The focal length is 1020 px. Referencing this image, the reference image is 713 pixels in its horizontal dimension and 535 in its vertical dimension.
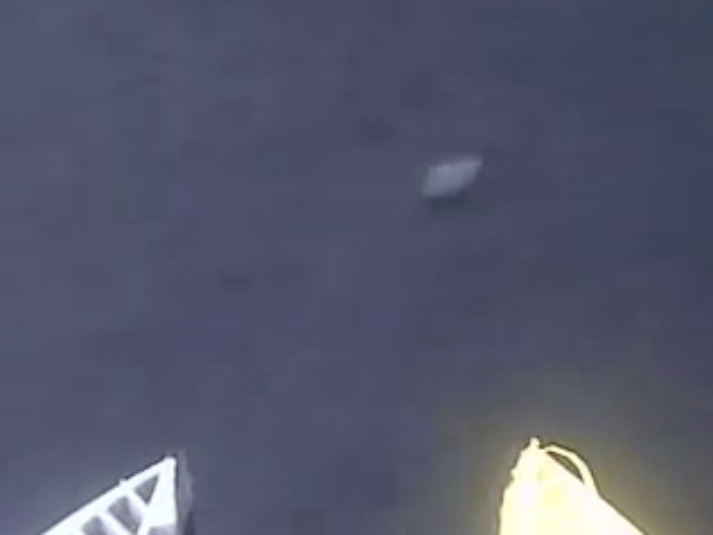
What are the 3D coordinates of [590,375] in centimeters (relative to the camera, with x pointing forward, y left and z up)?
(20.8, -4.7, -2.2)

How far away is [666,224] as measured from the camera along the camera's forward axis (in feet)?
0.720

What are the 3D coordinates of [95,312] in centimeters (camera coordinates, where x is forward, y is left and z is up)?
(22.2, 5.7, -1.0)

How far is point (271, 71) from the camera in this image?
0.791ft

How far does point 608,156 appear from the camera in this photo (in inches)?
8.93

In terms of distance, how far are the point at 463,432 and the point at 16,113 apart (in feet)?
0.424

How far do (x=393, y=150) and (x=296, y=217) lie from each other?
0.027 metres

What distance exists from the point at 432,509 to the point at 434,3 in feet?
0.387

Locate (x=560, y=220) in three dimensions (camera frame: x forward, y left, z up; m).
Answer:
(0.222, -0.043, 0.010)

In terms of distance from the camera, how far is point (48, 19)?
0.252 metres

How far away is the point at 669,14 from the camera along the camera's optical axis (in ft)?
0.783

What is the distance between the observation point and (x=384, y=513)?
7.91 inches

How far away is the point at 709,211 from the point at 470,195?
0.162ft

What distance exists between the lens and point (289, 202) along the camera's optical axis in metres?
0.228

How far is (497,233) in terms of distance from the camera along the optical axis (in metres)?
0.221

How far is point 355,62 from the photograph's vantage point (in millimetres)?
241

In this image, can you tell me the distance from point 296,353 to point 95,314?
4.6 cm

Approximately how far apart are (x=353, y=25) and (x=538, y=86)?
1.79 inches
